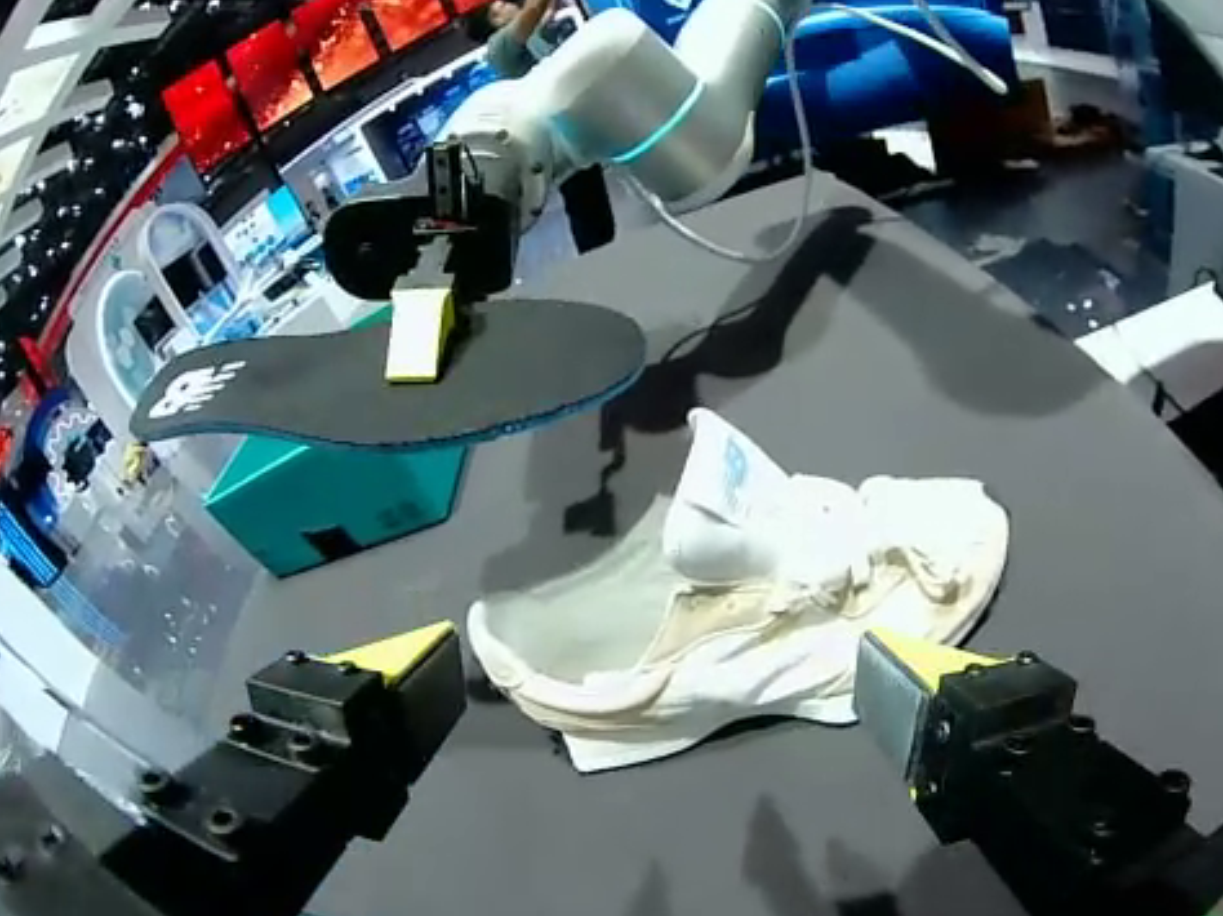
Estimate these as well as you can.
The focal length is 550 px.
Cropping in from just one edge, from which edge, bottom or top, would the shoe survive longer than the dark insole?
Options: bottom | top
top
Reading the photo row by row from the bottom, which of the tongue or the dark insole would you reach first?
Options: the dark insole | the tongue
the tongue
If you cut out the dark insole and the shoe and pasted them in a row keeping their left-to-right order, which would be leftmost, the dark insole or the shoe?
Options: the dark insole | the shoe
the dark insole
If a laser pointer's dot moved from the shoe to the dark insole on a screen displaying this picture, would it travel left or right?
Options: right | left
left
